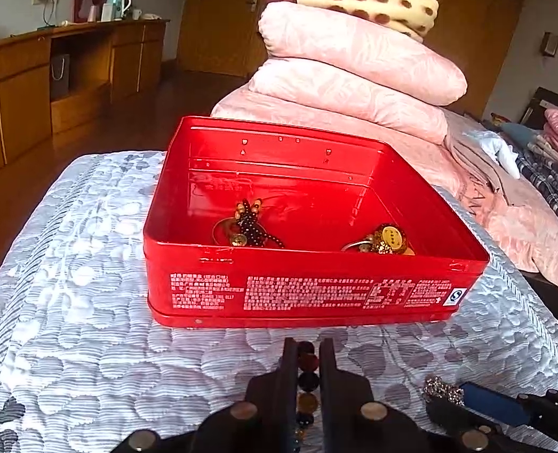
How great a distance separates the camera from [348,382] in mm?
85

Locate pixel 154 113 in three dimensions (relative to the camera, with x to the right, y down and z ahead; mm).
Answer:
(-885, -819, 2133)

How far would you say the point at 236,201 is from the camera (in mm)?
366

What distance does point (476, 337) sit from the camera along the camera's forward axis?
238 millimetres

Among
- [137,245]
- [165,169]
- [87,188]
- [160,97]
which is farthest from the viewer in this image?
[160,97]

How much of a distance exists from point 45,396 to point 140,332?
0.08 metres

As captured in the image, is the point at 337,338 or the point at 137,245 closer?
the point at 337,338

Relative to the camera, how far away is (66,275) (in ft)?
0.71

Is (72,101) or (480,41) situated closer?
(72,101)

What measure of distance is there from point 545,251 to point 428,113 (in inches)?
23.80

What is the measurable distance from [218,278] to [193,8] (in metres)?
4.29

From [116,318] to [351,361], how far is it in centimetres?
16.4

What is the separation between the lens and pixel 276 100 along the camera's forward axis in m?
0.94

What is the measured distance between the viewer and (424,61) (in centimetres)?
83.6

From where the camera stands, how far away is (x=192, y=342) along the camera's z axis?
0.639ft

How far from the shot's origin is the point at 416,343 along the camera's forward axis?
224 mm

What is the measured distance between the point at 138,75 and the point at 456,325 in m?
2.73

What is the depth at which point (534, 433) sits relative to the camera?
0.513 feet

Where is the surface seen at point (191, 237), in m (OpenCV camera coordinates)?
(-0.078, 0.009, 0.286)

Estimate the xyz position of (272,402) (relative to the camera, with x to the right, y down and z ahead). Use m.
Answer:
(-0.002, 0.045, 0.077)

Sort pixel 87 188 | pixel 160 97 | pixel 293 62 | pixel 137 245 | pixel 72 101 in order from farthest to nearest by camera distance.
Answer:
1. pixel 160 97
2. pixel 72 101
3. pixel 293 62
4. pixel 87 188
5. pixel 137 245

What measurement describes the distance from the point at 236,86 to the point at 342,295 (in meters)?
3.42

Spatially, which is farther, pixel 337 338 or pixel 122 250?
pixel 122 250
